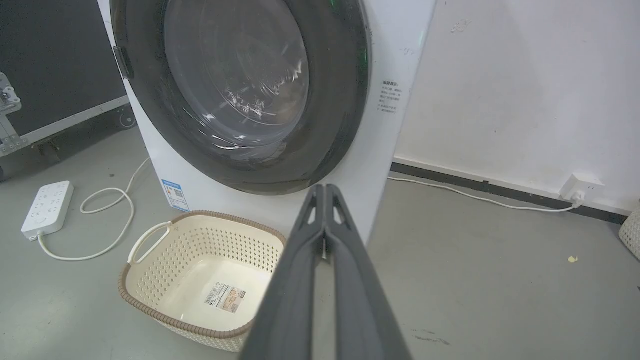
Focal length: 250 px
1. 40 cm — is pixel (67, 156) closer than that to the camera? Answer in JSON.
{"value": false}
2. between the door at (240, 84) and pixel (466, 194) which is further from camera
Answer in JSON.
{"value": "pixel (466, 194)"}
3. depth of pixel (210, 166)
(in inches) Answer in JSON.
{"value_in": 21.2}
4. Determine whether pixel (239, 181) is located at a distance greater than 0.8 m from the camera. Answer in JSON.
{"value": false}
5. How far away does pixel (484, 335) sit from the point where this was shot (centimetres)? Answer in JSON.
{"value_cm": 54.5}
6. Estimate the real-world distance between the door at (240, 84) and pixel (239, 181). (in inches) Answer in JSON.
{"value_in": 7.9}
